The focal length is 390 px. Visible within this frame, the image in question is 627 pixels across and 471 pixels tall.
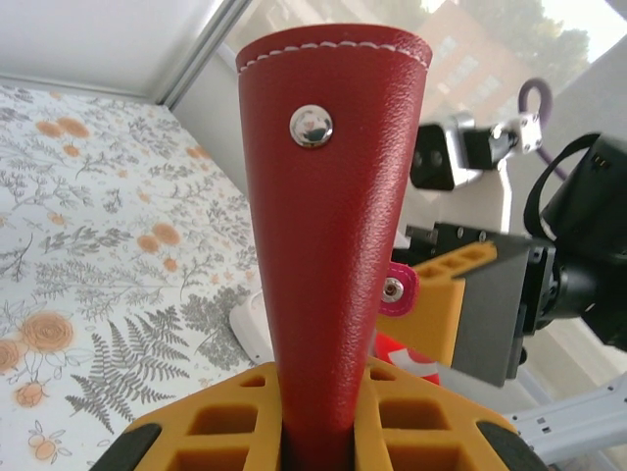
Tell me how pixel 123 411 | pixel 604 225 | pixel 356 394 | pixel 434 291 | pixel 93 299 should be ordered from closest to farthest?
pixel 356 394 → pixel 434 291 → pixel 604 225 → pixel 123 411 → pixel 93 299

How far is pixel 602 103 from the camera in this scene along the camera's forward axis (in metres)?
0.646

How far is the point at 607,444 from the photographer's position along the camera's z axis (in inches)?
15.82

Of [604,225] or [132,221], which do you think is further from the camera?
[132,221]

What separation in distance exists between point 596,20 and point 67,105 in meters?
0.844

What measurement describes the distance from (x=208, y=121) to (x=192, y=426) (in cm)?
85.6

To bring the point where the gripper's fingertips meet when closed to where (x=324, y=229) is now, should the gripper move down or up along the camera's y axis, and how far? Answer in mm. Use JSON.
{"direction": "up", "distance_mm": 36}

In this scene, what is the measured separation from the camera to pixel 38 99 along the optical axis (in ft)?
1.732

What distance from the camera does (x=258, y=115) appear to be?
0.202 feet

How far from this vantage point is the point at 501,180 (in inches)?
8.44

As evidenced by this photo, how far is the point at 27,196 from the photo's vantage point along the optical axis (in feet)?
1.356

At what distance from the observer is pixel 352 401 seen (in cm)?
6.7

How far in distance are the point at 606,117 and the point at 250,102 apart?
0.800 m

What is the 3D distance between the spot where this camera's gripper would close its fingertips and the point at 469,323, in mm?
83

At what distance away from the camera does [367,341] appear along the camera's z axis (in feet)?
0.208

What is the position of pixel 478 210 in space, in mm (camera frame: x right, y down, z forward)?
(100, -15, 227)

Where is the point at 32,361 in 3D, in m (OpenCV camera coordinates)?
(-0.227, 0.103, 0.314)

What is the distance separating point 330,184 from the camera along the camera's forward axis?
0.057 metres

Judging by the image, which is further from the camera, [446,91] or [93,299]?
[446,91]

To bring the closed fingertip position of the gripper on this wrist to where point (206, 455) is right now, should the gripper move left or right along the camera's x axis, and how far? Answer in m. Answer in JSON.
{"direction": "left", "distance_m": 0.018}

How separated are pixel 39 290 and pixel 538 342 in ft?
2.625

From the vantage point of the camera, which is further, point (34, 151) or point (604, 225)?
point (34, 151)

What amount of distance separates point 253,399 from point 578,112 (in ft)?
2.607

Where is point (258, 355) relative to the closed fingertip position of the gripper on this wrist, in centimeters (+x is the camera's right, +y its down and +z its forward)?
(-6.6, 11.4, 38.6)

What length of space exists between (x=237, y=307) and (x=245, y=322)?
23mm

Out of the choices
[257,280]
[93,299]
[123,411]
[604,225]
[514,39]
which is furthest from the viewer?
[514,39]

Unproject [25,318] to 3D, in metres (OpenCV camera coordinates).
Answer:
(-0.247, 0.072, 0.332)
